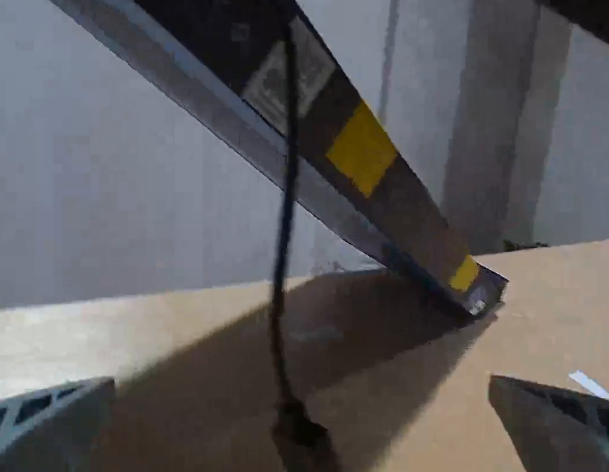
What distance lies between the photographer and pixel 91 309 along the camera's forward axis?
46.6 centimetres

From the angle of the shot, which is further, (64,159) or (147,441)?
(64,159)

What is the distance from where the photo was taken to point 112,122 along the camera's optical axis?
1.674m

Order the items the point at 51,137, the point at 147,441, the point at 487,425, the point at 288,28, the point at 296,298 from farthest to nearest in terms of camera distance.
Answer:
the point at 51,137 > the point at 296,298 > the point at 487,425 > the point at 147,441 > the point at 288,28

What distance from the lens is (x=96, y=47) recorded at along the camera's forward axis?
1582 millimetres

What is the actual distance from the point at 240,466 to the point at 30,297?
5.443 feet

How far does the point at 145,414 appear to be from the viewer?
352 millimetres

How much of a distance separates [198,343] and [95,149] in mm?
1403

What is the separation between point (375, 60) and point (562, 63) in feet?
2.683

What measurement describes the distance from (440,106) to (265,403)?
192.0 centimetres

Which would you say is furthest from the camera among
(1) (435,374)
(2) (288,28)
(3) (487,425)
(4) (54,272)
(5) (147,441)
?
(4) (54,272)

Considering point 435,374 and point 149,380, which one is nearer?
point 149,380

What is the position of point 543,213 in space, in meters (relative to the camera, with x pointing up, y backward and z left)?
(0.091, -2.249, -0.965)

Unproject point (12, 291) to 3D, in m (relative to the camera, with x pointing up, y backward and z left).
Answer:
(-0.172, -1.727, 0.905)

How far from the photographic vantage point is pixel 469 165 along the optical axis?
2.269 m

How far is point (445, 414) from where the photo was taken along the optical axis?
376 millimetres

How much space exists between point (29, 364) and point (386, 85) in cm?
179.0

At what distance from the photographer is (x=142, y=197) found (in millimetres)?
1788

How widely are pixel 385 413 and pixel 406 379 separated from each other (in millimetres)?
46

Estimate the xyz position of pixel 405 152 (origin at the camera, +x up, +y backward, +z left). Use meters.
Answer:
(0.312, -2.124, -0.381)

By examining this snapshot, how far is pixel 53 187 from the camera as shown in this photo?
1.670 m

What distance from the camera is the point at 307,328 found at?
0.464 m
